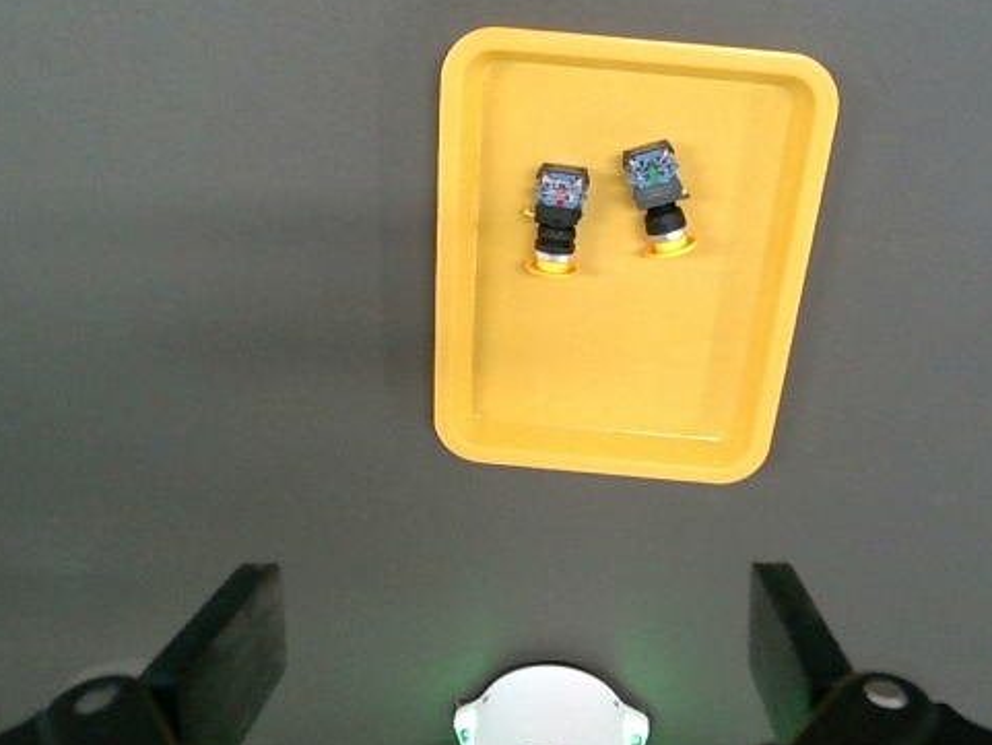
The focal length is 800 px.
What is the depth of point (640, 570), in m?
0.713
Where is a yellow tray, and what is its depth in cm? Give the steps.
Pixel: (627, 368)
Opposite edges: (606, 471), (643, 42)
Span in the image = sqrt((643 - 606)**2 + (471 - 42)**2) = 431 px
Physical span ~ 33.1 cm
Distance = focal length * physical span / span in the image = 800 * 33.1 / 431 = 61.4 cm
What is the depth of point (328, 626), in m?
0.755
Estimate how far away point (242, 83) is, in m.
0.568
